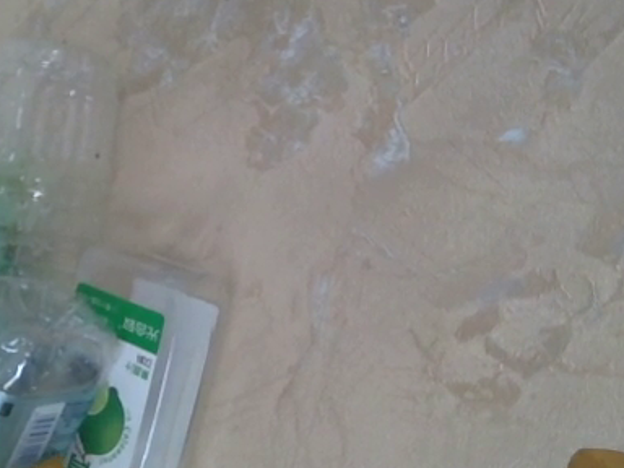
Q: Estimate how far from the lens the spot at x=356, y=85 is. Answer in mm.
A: 281 mm.
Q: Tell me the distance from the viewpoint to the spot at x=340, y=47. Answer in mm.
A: 285 mm.
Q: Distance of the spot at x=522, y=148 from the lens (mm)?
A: 256 mm.
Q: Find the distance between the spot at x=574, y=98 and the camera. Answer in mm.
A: 251 mm.
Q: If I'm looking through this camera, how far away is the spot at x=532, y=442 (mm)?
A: 247 mm.
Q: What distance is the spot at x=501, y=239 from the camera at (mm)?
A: 256 mm.
